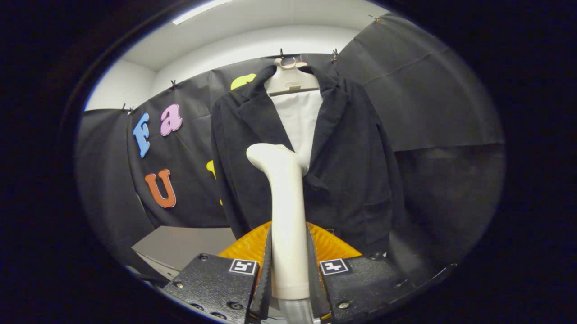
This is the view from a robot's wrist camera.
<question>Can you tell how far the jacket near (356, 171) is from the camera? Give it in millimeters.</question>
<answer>About 291 mm from the camera.</answer>
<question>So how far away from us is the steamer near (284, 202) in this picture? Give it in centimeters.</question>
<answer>About 12.4 cm from the camera.</answer>
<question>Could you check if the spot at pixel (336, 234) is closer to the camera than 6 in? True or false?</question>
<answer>False</answer>
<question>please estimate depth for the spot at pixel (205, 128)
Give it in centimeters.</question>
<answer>Roughly 66.2 cm from the viewpoint.</answer>
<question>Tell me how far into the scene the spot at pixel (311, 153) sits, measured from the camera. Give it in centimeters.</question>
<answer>Around 28.2 cm.</answer>
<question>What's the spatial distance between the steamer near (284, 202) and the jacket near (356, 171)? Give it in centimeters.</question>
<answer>It's about 22.2 cm.</answer>
